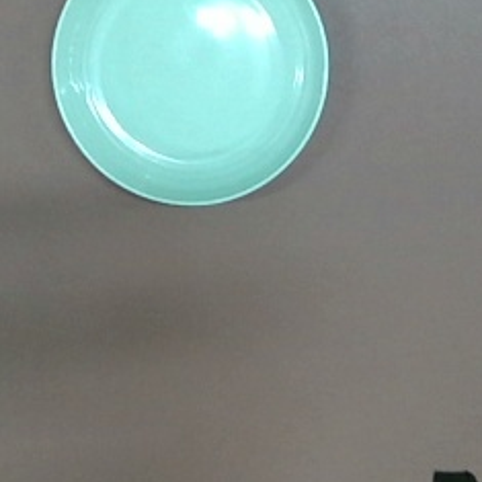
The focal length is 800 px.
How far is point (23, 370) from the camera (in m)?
0.63
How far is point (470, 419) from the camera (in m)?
0.64
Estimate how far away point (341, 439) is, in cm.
64.0
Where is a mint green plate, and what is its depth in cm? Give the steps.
Location: (189, 64)
Endpoints: (52, 65), (327, 65)
Apparent size = 327 - 52 = 275 px
Physical size ≈ 19.8 cm
Distance from the camera = focal length × physical size / apparent size = 800 × 19.8 / 275 = 57.6 cm
